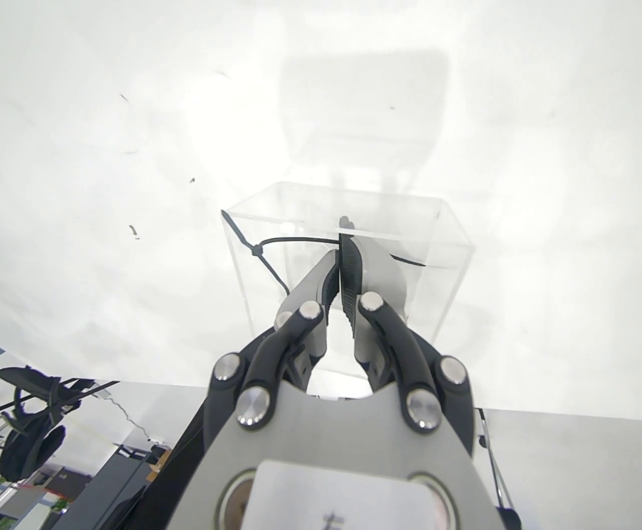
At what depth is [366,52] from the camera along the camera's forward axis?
0.087m

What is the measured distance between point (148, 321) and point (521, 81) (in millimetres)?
329

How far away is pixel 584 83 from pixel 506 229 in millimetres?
58

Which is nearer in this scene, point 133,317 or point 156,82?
point 156,82

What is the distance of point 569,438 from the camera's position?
4.087 ft

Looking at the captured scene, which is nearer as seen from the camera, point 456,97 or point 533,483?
point 456,97

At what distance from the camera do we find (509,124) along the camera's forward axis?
3.50 inches

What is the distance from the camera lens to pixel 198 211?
143mm

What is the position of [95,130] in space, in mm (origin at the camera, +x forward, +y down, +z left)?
(128, -67, 140)

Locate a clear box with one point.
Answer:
[450, 235]

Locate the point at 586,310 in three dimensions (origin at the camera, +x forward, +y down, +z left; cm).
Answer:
(12.3, 3.4, -13.5)

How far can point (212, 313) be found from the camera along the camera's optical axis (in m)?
0.197

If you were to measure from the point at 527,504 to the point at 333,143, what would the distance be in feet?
10.298

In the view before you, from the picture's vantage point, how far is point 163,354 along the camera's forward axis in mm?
258

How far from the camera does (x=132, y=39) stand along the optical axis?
0.100 metres

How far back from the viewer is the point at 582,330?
130 mm

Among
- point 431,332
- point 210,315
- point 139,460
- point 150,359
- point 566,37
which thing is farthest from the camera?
point 139,460

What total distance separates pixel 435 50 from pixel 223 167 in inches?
4.40

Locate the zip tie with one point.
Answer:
[296,239]
